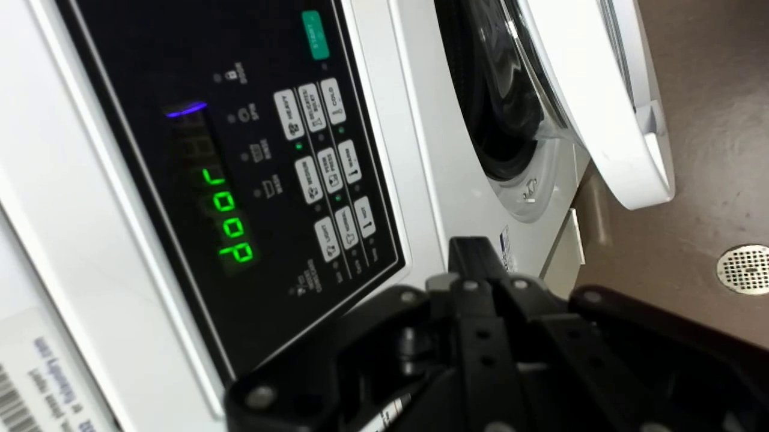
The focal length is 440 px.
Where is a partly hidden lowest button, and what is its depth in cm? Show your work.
Location: (324, 227)
Opposite edges: (321, 219), (332, 258)
Apparent size = sqrt((332 - 321)^2 + (258 - 219)^2) = 41 px
Real size: about 2.3 cm
Distance from the camera = focal length * real size / apparent size = 440 * 2.3 / 41 = 24.7 cm
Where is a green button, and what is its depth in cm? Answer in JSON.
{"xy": [316, 44], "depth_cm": 22.9}
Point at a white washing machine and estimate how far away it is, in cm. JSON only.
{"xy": [247, 179], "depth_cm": 20.4}
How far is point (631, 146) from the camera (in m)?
0.340
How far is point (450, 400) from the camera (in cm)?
8.7
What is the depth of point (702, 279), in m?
1.038
